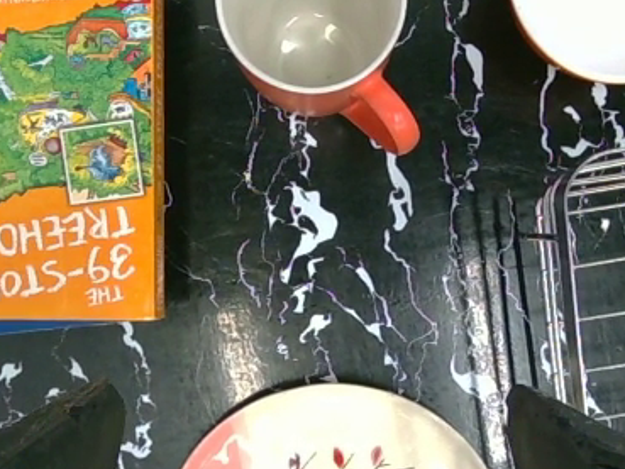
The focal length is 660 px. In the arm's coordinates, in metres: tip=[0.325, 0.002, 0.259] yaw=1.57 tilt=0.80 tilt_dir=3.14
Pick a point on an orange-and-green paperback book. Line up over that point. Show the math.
Orange-and-green paperback book: pixel (27, 21)
Where the gripper would land: (321, 314)
Offset right in the image ≈ -0.147 m
Offset up in the image ≈ 0.150 m
Image right, in the arm's axes = (cos(yaw), sin(yaw)) = (cos(1.57), sin(1.57)) = (0.001, 1.000)
Image up, in the arm's axes = (-sin(yaw), cos(yaw)) = (-1.000, 0.001)
Move = offset right × image right + offset up × image up = -0.147 × (0.001, 1.000) + 0.150 × (-1.000, 0.001) = (-0.150, -0.147) m
New position = tip + move = (0.325, 0.002) + (-0.150, -0.147) = (0.175, -0.145) m
Distance to move = √((-0.150)² + (-0.147)²) = 0.210 m
Already lined up (within 0.02 m)? 0.210 ≥ 0.02, so no
